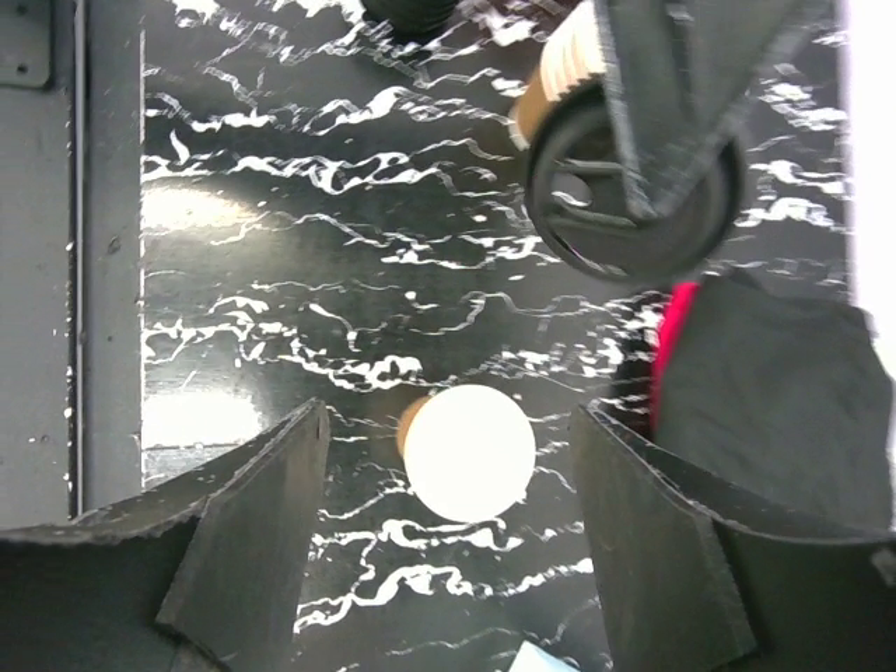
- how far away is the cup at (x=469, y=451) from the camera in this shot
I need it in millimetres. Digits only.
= 360
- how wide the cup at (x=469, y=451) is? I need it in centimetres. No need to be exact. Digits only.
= 9
